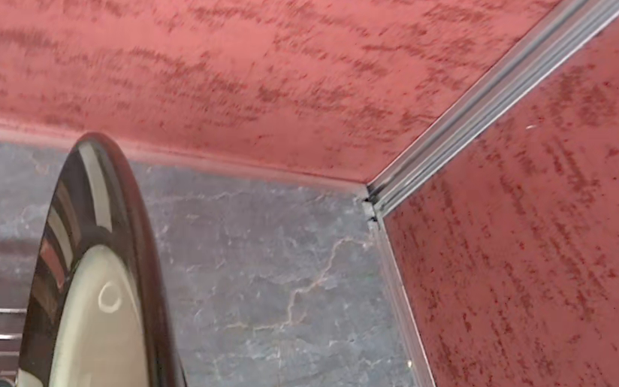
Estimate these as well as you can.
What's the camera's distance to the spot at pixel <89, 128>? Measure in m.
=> 0.565
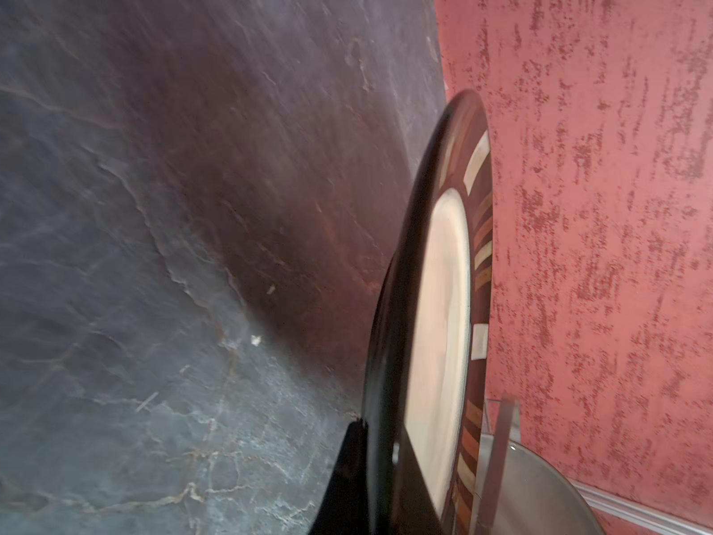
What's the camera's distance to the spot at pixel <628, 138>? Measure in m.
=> 0.350
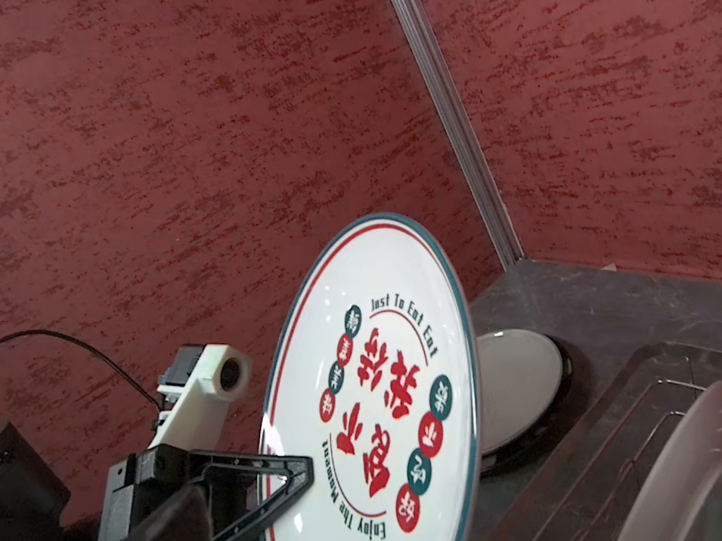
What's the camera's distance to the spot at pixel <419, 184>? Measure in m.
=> 0.892
